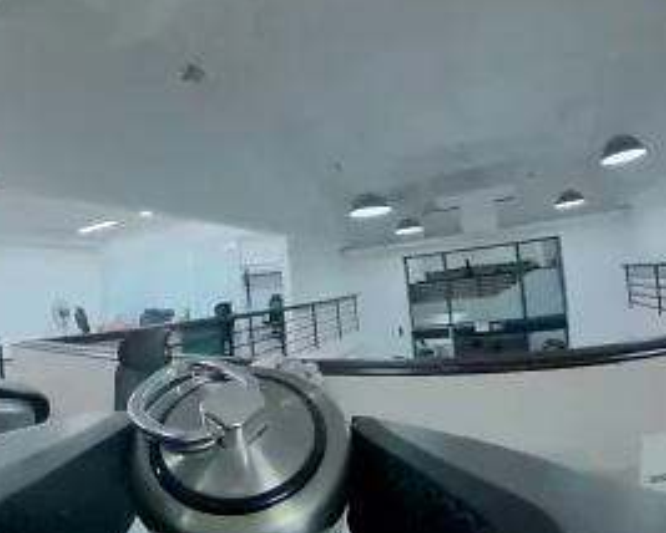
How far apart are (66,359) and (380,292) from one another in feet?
20.238

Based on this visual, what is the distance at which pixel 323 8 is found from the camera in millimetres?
2737

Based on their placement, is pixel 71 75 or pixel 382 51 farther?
pixel 382 51

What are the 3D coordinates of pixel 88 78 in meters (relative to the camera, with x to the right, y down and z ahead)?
(-1.914, -1.524, 2.372)

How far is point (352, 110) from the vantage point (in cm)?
434.6

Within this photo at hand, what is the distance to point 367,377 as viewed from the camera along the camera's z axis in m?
1.174

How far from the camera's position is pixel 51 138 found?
219.7 cm

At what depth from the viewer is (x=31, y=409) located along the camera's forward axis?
219 millimetres

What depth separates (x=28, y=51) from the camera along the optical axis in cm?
189.5

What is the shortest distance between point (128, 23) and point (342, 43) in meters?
1.924

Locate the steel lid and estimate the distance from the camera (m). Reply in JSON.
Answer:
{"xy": [235, 471], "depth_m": 0.090}

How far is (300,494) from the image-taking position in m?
0.094

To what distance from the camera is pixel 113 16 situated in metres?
2.185

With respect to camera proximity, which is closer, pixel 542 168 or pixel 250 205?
pixel 250 205

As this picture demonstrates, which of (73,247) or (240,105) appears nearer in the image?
(240,105)

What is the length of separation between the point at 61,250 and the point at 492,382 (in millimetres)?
6791

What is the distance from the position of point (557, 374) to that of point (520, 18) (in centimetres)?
356.9

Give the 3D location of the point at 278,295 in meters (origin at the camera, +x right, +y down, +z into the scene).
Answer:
(-0.838, 0.450, 5.787)
